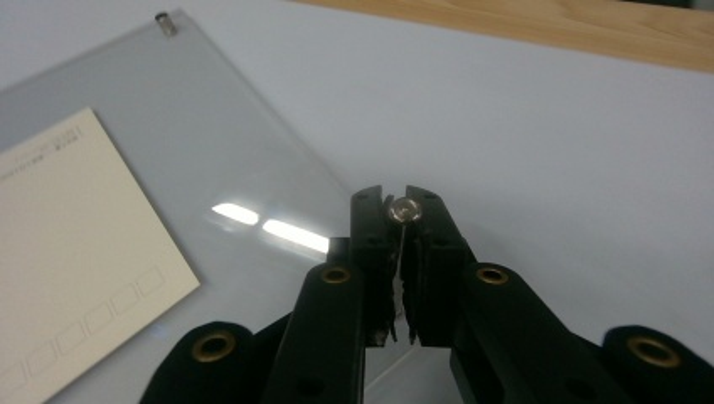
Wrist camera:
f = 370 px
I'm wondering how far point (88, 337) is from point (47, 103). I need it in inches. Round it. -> ~6 inches
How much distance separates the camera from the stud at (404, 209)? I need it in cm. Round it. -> ~9 centimetres
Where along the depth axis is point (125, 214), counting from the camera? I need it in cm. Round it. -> ~16 centimetres
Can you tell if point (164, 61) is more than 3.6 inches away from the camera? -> yes
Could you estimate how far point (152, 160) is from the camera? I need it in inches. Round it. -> ~7 inches
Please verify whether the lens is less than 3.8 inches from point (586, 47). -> no
